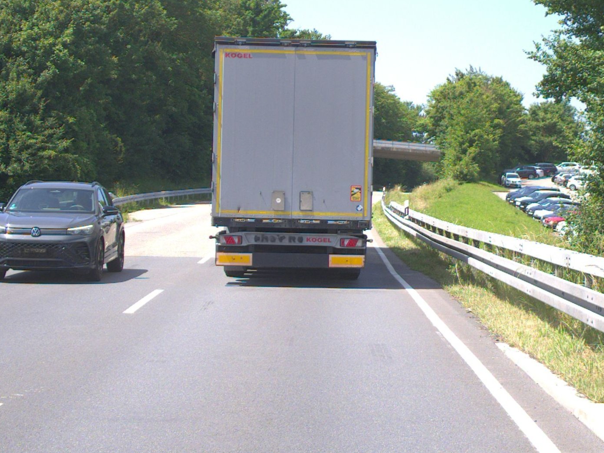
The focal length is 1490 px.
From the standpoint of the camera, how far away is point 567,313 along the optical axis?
15.8m

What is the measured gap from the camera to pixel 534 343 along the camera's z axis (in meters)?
14.1

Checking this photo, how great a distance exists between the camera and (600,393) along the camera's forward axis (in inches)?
410

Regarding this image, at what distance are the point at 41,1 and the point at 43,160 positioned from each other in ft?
32.6

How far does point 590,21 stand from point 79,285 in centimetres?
1405

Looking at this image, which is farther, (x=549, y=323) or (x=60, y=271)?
(x=60, y=271)

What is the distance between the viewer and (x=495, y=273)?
2420 centimetres

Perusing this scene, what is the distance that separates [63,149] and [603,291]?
193ft

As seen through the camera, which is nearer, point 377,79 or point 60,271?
point 377,79

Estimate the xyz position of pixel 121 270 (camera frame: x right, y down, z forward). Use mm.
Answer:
(-3082, 746, 25523)

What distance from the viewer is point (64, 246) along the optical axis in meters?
25.0

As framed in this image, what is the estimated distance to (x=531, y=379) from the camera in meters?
12.0

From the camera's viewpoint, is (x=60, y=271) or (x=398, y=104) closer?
(x=398, y=104)

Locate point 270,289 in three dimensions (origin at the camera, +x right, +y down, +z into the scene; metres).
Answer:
(-0.48, 0.95, 22.63)

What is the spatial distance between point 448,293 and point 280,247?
10.3 ft

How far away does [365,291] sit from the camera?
22.5 meters

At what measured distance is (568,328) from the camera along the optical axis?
15132 mm

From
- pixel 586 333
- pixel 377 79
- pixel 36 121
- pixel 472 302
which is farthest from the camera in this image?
pixel 36 121

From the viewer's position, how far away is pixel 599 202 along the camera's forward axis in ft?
94.4

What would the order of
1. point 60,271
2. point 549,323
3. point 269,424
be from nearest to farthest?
point 269,424, point 549,323, point 60,271

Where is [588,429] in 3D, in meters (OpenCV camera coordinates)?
(1.84, 1.29, 9.54)

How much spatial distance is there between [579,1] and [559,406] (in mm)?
20500

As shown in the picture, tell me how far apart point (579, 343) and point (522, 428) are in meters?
3.59
